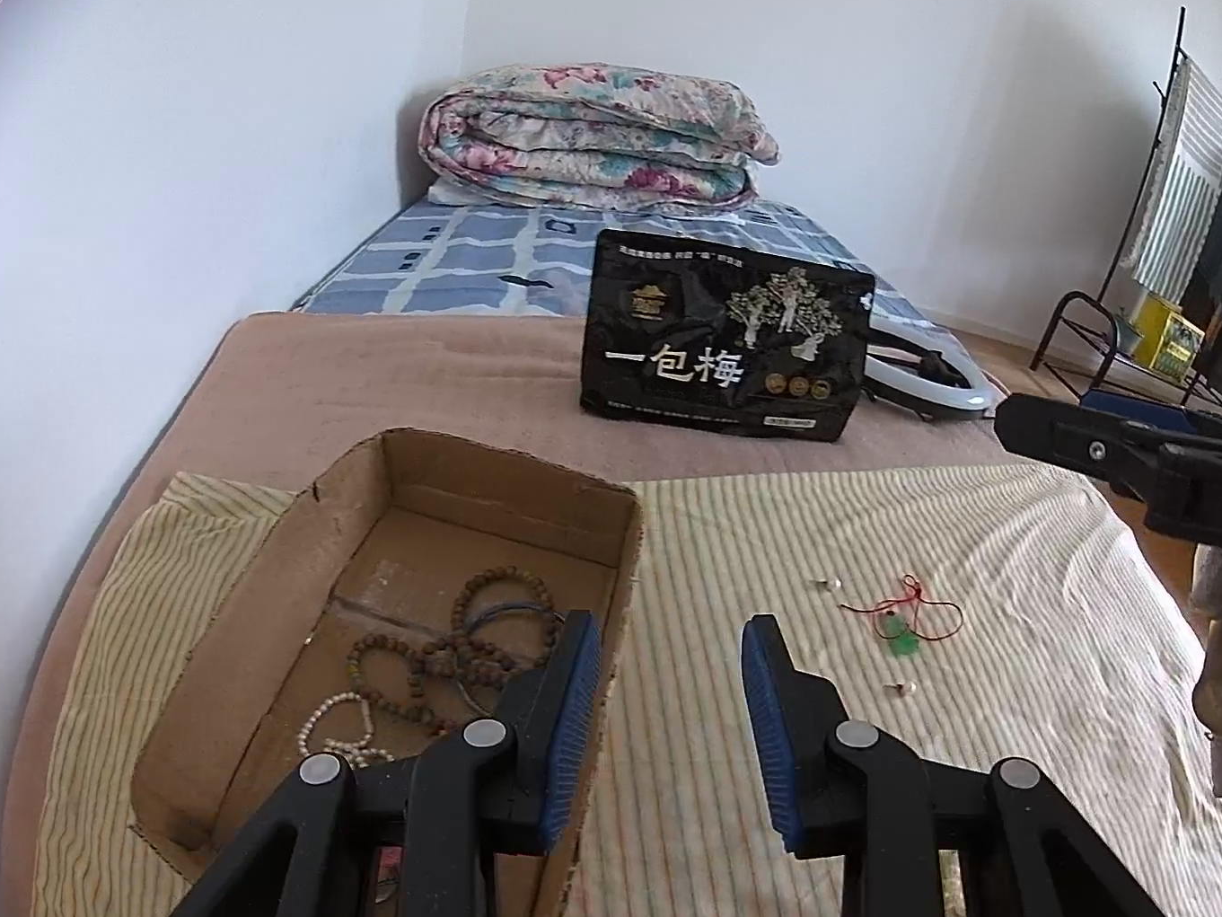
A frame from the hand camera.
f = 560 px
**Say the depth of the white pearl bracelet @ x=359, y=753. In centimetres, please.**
It's roughly 20.5 cm from the lens.

